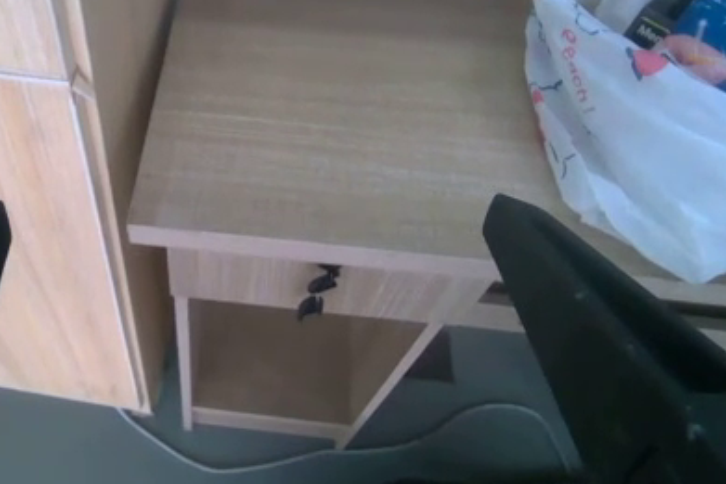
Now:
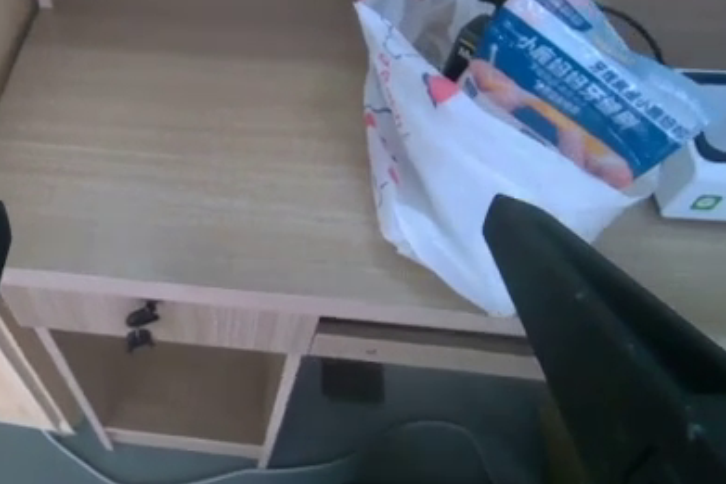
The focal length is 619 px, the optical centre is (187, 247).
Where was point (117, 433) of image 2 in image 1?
[202, 412]
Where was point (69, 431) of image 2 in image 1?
[148, 411]
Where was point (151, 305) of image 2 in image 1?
[334, 270]
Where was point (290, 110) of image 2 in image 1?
[449, 87]
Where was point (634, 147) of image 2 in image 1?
out of view
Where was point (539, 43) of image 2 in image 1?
out of view
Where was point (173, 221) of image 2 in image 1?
[358, 190]
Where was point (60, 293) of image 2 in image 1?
[234, 261]
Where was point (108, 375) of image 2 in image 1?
[198, 355]
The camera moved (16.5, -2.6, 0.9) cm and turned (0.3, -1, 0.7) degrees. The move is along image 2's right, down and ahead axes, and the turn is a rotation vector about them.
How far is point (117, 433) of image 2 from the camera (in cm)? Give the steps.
Match in image 1: (202, 412)
Lens distortion: small
Without the rotation = (202, 412) rotated by (-0.3, 1, -0.7) degrees = (215, 415)
Shift in x = 215 - 117 = 98 px
Pixels from centre = 215 - 187 = 28 px
Depth = (focal length * move right - pixels from centre * move ahead) / shift = (619 * 16.5 - 28 * 0.9) / 98 = (10213.5 - 25.2) / 98 = 10188.3 / 98 = 104.0 cm
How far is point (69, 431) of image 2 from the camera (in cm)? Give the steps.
Match in image 1: (148, 411)
Lens distortion: small
Without the rotation = (148, 411) rotated by (-0.3, 1, -0.7) degrees = (161, 415)
Shift in x = 161 - 69 = 92 px
Pixels from centre = 161 - 187 = -26 px
Depth = (focal length * move right - pixels from centre * move ahead) / shift = (619 * 16.5 - (-26) * 0.9) / 92 = (10213.5 - (-23.4)) / 92 = 10236.9 / 92 = 111.3 cm
